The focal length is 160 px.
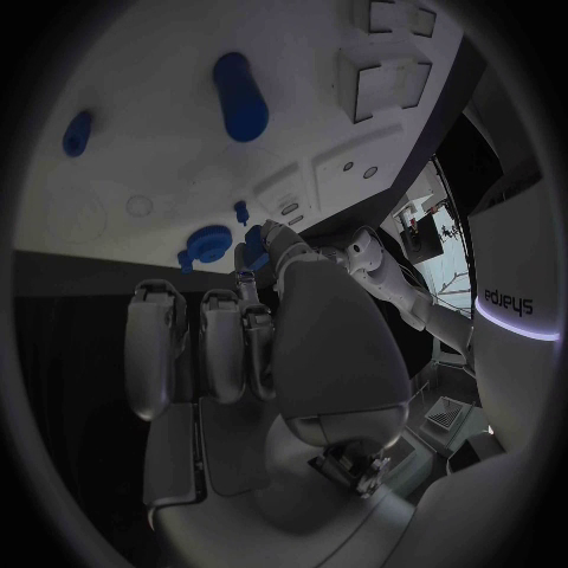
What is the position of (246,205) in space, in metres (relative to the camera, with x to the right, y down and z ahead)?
(-0.039, -0.072, 0.172)

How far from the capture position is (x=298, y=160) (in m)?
0.137

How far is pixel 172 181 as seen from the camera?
0.316ft

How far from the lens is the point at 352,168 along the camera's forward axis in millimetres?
160

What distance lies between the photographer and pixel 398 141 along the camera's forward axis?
0.130 meters

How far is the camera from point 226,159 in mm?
106

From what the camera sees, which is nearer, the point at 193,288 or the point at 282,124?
the point at 282,124

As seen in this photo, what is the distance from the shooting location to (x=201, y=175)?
108 millimetres

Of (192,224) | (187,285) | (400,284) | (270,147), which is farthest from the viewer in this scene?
(400,284)

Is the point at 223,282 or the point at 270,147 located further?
the point at 223,282

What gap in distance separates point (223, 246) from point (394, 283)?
45.8 cm

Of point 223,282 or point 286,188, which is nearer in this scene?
point 286,188

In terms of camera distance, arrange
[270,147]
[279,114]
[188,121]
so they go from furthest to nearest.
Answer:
[270,147], [279,114], [188,121]

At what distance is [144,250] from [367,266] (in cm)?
44.1

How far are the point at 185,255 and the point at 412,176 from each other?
1.456ft

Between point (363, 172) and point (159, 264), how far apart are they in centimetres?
29.7

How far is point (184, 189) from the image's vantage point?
11.1 cm

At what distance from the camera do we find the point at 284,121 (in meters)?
0.094

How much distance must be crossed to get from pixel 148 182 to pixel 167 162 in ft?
0.075

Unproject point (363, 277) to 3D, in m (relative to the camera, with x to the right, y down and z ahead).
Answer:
(0.226, -0.012, 0.396)

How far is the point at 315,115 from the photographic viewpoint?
0.315 feet

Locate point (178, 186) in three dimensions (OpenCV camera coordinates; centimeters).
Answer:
(-8.3, -6.3, 10.4)

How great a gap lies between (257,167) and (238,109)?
0.096 metres
